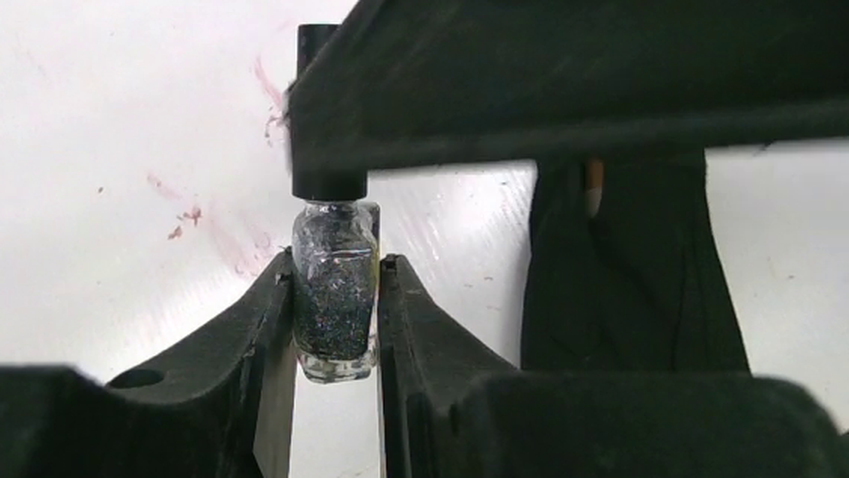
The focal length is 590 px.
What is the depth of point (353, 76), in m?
0.080
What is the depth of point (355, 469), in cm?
32.7
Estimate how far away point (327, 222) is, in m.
0.116
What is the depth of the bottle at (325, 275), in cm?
12.1
